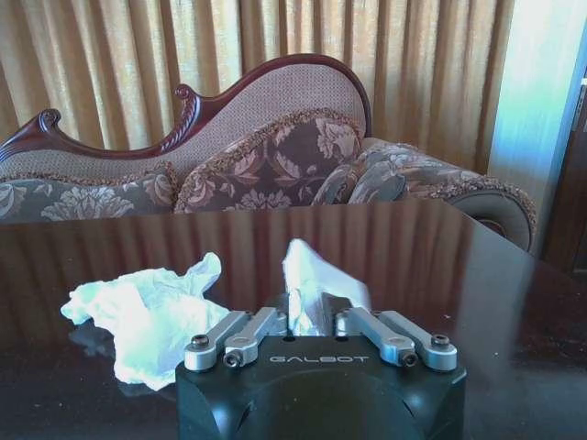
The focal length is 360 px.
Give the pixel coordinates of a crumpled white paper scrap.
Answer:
(307,286)

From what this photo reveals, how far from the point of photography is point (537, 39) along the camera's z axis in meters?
1.55

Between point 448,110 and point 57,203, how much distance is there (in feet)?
7.04

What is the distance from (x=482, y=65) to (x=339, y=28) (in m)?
0.89

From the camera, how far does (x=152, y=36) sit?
1.87 meters

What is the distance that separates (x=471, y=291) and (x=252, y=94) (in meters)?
1.40

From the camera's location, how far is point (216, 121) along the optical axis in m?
1.54

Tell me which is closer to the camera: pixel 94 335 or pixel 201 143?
pixel 94 335

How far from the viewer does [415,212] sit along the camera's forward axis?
0.45m

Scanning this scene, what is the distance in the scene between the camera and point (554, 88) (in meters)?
1.46

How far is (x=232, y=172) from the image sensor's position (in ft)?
4.43

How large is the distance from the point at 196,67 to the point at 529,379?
6.800ft

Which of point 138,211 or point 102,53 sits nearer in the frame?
point 138,211

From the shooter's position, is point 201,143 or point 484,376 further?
point 201,143

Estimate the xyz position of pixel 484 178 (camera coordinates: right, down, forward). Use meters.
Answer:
(0.470, -0.107, 0.865)

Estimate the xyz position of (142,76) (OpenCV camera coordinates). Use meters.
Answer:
(-0.800, -0.791, 1.929)

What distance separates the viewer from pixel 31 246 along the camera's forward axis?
38.4 cm

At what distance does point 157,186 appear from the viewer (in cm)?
139.0
